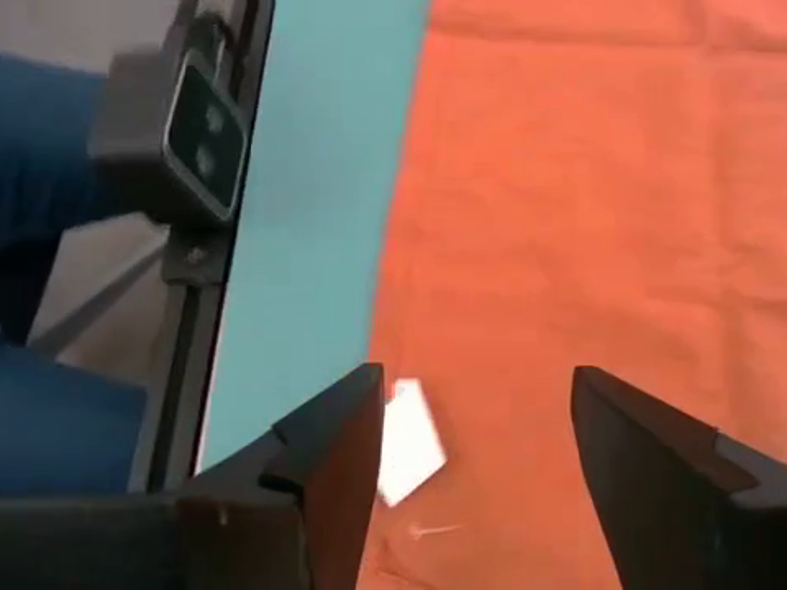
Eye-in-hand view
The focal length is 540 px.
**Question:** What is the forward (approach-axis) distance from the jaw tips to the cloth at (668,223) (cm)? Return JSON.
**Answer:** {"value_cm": 10}

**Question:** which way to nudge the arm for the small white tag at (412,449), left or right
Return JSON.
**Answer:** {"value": "left"}

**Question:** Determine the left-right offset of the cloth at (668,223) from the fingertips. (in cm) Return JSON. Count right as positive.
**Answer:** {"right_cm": 8}

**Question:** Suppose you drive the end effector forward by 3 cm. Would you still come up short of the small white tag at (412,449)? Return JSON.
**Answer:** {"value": true}

